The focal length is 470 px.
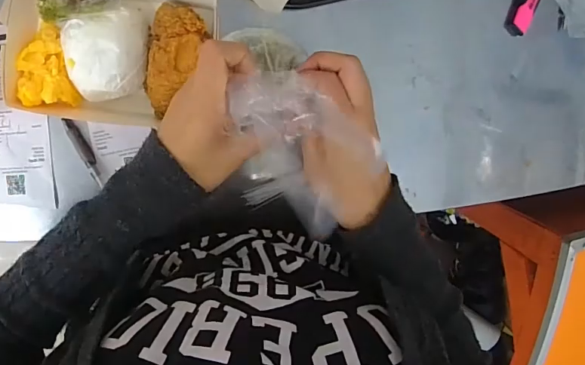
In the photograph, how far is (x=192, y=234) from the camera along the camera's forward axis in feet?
1.310

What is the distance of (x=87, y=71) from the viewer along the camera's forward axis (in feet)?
1.204

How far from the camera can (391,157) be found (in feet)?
1.594

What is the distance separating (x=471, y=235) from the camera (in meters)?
1.193

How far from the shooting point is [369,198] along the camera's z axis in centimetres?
31.9

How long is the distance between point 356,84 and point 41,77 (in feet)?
0.914

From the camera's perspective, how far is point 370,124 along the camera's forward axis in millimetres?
322

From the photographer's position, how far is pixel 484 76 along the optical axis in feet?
1.581

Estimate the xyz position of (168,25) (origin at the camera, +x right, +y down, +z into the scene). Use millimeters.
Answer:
(-105, -138, 381)

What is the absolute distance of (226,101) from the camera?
0.279 metres

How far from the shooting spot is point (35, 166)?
411 millimetres

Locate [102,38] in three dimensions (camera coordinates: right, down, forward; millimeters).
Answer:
(-159, -125, 360)

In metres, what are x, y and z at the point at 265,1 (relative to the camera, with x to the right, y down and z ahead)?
(-0.015, -0.135, 0.334)
